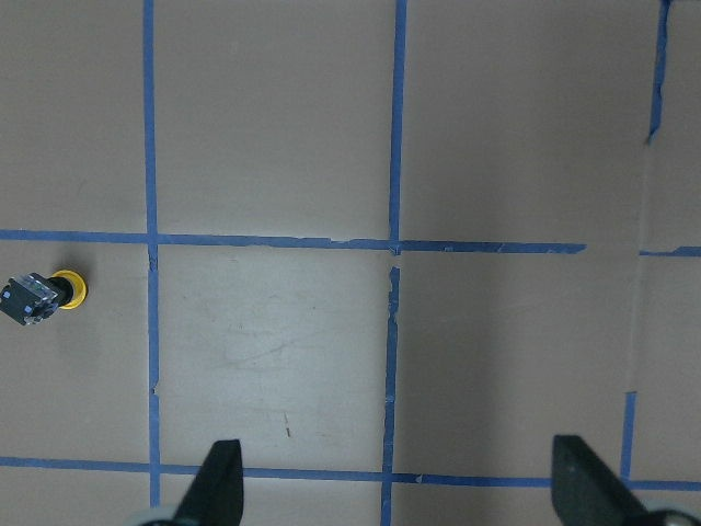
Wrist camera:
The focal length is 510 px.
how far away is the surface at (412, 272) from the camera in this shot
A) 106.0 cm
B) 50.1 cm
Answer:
B) 50.1 cm
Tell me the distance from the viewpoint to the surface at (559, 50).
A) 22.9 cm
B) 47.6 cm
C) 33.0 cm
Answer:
B) 47.6 cm
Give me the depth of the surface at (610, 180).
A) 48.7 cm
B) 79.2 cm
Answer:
A) 48.7 cm
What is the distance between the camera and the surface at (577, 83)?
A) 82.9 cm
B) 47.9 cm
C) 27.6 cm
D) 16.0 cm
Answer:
B) 47.9 cm
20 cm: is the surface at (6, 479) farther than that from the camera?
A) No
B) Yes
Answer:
B) Yes
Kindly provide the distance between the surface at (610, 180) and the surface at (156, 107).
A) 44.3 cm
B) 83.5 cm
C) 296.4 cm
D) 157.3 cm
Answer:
A) 44.3 cm
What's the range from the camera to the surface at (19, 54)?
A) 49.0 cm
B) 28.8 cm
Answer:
A) 49.0 cm
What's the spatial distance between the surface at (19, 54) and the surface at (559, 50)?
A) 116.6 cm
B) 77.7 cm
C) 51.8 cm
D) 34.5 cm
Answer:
C) 51.8 cm
